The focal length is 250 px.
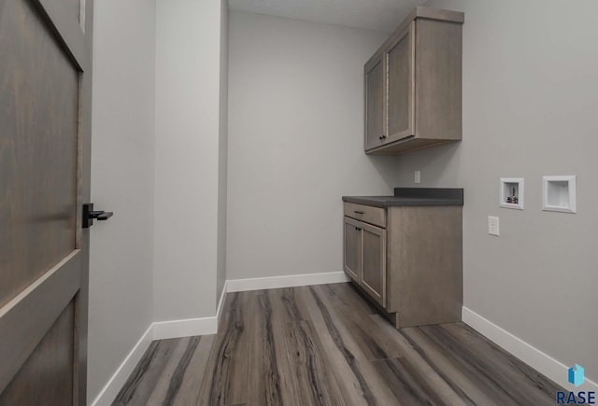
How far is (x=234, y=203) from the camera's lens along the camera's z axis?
7.72 feet

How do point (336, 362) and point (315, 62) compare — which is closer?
point (336, 362)

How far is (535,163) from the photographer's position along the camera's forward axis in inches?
51.8

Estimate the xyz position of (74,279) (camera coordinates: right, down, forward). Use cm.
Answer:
(-58, 20, 64)

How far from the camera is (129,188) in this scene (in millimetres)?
1267

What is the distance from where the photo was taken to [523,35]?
4.52 feet

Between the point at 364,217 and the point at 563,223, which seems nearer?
the point at 563,223

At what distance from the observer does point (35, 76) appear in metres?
0.48

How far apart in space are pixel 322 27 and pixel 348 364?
2.86m

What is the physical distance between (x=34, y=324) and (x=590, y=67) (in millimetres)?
2047

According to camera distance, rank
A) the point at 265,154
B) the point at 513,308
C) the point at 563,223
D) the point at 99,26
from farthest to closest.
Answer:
the point at 265,154 > the point at 513,308 > the point at 563,223 > the point at 99,26

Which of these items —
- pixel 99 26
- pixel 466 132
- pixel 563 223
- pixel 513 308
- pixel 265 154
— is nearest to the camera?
pixel 99 26

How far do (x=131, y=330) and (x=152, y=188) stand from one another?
2.66ft

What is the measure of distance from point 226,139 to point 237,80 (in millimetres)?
588

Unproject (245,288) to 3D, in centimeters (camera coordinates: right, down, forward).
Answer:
(-51, 81, 235)

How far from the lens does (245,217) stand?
7.80 ft

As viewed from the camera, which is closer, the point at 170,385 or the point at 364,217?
the point at 170,385

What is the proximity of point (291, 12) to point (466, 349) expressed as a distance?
299 centimetres

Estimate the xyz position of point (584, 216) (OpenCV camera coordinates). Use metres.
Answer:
(1.28, 0.06, 1.12)

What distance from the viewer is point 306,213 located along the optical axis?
250cm

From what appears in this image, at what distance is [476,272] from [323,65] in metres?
2.23

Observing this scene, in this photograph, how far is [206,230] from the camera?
165 centimetres

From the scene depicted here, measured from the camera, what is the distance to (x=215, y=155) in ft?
5.39
